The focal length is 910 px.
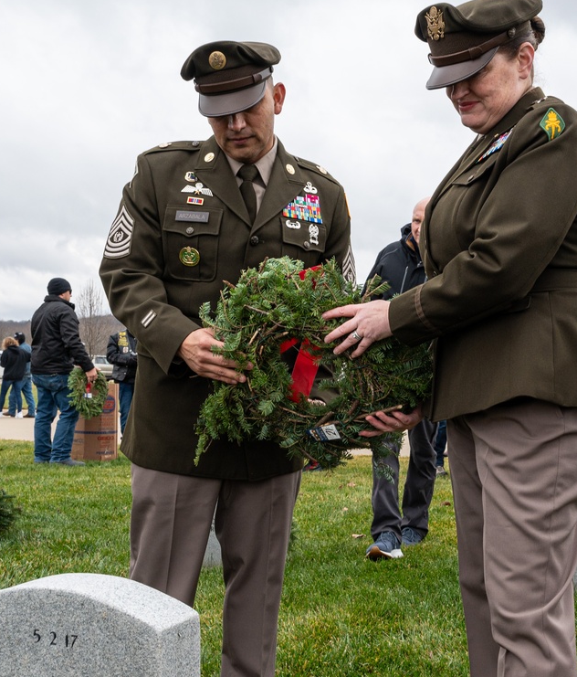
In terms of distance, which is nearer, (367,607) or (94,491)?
(367,607)

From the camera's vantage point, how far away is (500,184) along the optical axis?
267cm

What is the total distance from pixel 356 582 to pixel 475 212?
151 inches

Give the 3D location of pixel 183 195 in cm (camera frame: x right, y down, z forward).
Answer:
(-40, -55, 353)

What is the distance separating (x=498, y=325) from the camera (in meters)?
2.75

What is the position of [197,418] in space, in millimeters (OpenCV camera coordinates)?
(-345, 305, 3409)

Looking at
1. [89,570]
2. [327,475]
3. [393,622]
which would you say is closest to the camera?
[393,622]

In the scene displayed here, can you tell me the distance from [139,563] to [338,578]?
2898 millimetres

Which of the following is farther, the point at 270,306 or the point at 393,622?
the point at 393,622

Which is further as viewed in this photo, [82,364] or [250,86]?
[82,364]

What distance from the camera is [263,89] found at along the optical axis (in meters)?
3.48

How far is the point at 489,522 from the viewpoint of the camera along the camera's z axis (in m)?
2.71

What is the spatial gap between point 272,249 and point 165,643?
72.6 inches

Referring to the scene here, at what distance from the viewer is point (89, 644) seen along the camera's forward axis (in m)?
2.16

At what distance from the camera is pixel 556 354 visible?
2.64 m

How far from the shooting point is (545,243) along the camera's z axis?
257 cm

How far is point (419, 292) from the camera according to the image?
2793mm

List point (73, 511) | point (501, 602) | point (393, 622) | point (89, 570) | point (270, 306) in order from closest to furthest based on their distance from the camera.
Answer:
point (501, 602), point (270, 306), point (393, 622), point (89, 570), point (73, 511)

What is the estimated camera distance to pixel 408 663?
4550 mm

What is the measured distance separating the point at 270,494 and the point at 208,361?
0.76 meters

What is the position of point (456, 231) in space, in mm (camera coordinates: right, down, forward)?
(524, -330, 2885)

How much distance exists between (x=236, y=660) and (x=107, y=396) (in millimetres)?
9288

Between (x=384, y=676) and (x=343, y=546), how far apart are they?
2.83 meters
